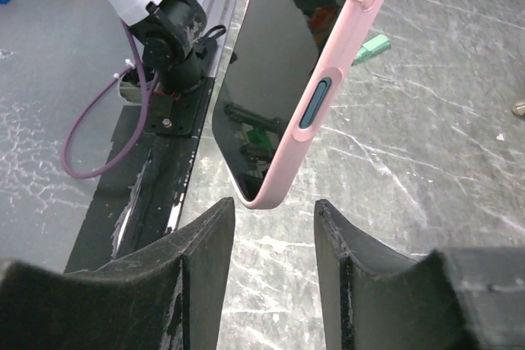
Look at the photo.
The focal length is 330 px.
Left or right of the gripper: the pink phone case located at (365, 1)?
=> Right.
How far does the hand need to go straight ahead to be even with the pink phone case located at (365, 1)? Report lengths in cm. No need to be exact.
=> 1 centimetre.
